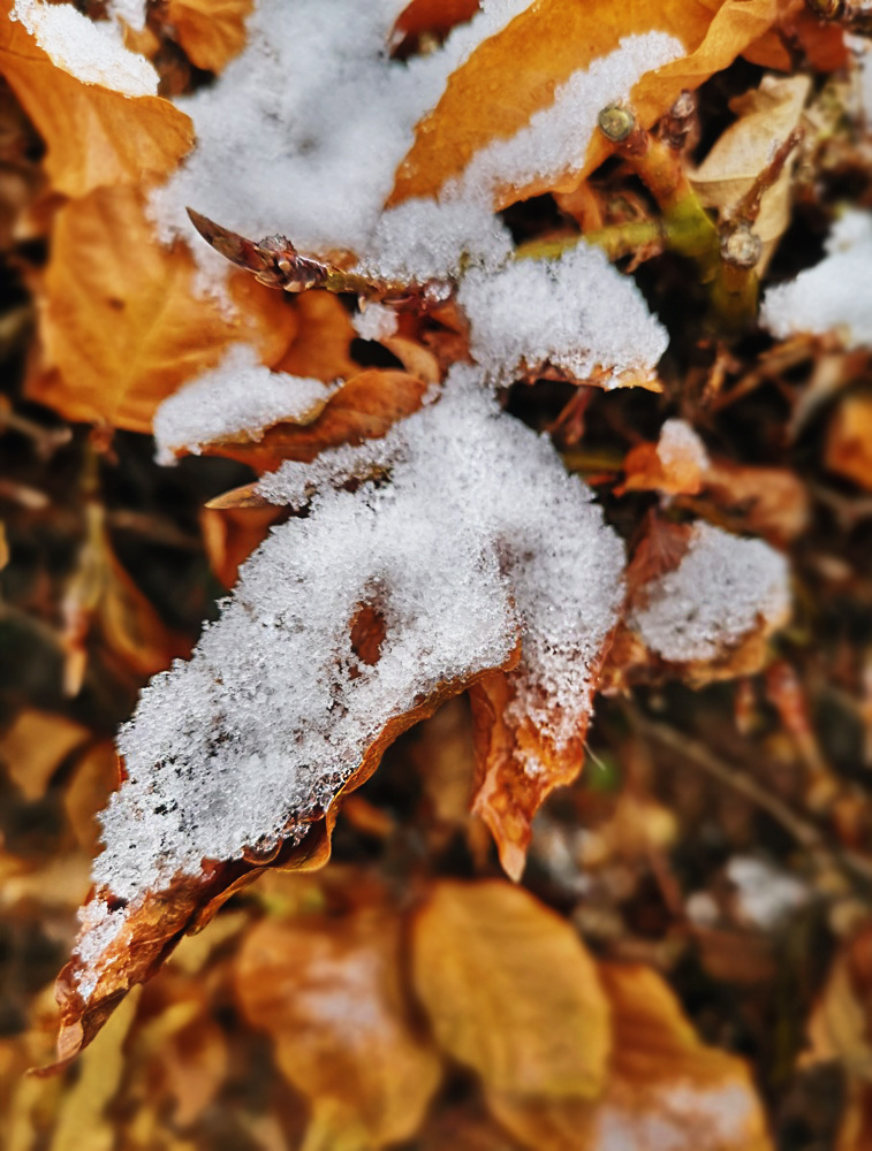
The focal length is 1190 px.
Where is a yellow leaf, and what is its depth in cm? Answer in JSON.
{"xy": [135, 315], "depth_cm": 12.4}
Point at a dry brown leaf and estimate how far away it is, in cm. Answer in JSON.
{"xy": [198, 902], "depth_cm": 11.2}
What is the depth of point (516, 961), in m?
0.158
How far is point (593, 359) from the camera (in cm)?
11.7
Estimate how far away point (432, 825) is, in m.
0.163
